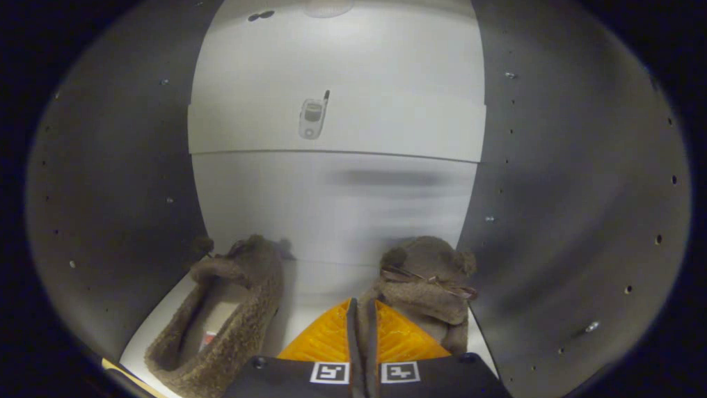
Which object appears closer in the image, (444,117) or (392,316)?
(392,316)

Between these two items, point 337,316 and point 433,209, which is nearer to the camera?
point 337,316

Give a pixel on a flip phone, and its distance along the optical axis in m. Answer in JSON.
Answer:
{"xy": [312, 118], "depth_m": 0.215}

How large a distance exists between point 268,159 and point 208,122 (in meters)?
0.102

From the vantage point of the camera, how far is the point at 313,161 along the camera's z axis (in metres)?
0.232

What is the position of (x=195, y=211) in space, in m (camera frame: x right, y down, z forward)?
(-0.218, 0.016, 0.259)

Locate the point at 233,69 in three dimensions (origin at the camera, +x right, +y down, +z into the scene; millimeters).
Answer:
(-140, -173, 195)

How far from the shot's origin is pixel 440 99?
19.6 centimetres

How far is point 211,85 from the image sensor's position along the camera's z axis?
20.2 centimetres

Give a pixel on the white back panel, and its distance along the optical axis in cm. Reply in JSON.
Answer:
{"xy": [338, 195], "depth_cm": 24.4}

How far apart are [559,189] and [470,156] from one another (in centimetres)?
13.0

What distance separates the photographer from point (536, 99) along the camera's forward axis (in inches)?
3.92

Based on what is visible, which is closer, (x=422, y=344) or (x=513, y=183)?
(x=422, y=344)

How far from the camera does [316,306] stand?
0.194 m

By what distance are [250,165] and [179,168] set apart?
10.0 cm

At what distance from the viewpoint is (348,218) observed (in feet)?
0.834

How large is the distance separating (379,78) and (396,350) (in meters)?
0.241

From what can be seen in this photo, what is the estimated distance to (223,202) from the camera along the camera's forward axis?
26.2cm

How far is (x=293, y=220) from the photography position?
0.263m
